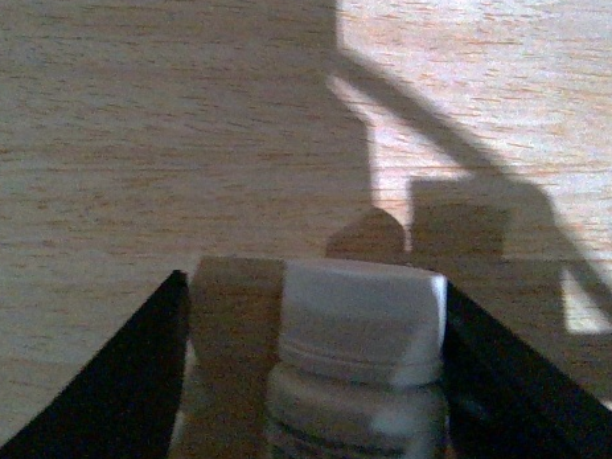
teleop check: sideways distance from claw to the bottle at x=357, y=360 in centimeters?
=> Roughly 0.8 centimeters right for the bottle at x=357, y=360.
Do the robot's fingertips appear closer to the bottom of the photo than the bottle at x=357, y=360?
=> No.
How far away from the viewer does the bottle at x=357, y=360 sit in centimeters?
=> I'd say 8.1 centimeters.
